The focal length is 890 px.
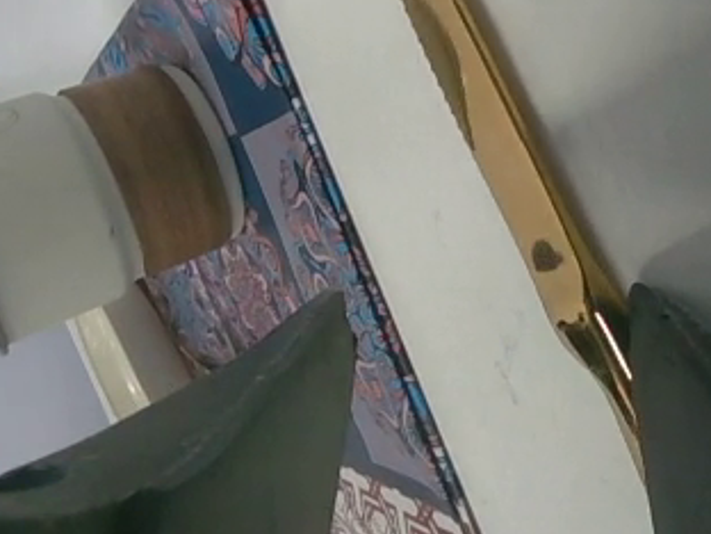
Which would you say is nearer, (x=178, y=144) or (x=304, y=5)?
(x=304, y=5)

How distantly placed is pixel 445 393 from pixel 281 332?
120mm

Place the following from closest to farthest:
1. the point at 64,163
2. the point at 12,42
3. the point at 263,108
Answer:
the point at 263,108 < the point at 64,163 < the point at 12,42

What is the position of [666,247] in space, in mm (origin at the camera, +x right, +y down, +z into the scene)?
(49, -3, 136)

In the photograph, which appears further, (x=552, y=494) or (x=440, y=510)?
(x=440, y=510)

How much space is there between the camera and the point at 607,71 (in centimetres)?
13.2

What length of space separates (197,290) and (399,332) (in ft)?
0.653

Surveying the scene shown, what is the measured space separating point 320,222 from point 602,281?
0.114 metres

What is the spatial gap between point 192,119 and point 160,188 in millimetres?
25

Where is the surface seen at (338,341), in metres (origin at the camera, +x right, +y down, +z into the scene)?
(-0.002, 0.011, 0.135)

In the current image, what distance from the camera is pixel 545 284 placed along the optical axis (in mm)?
164

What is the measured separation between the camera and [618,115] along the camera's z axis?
0.134 metres

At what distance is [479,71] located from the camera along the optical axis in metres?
0.157

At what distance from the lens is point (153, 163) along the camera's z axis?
11.37 inches

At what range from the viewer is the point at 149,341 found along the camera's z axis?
497 mm

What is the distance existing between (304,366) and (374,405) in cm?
17.4

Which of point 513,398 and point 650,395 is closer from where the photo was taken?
point 650,395

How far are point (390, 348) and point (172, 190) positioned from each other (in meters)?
0.093

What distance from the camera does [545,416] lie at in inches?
7.58

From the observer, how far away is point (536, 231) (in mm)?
160

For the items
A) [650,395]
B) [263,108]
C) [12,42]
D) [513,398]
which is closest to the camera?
[650,395]

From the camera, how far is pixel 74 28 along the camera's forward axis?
16.90 inches

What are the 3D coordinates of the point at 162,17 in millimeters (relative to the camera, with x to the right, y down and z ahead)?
(-63, -83, 301)
